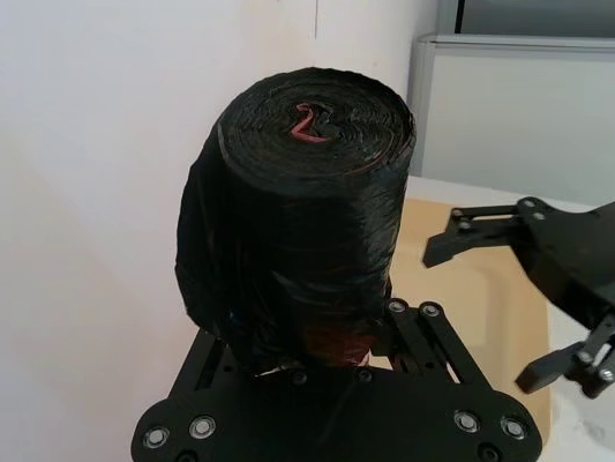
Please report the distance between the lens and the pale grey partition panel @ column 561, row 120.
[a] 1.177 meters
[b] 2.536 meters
a
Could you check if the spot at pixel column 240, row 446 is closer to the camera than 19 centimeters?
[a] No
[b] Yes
b
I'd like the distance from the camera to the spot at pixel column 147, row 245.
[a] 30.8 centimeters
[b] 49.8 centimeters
a
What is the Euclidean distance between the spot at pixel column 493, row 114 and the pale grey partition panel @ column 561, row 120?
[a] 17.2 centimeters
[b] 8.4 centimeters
a
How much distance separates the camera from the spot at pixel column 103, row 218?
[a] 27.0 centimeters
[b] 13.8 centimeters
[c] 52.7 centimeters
a
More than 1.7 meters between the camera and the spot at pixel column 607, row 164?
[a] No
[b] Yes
a
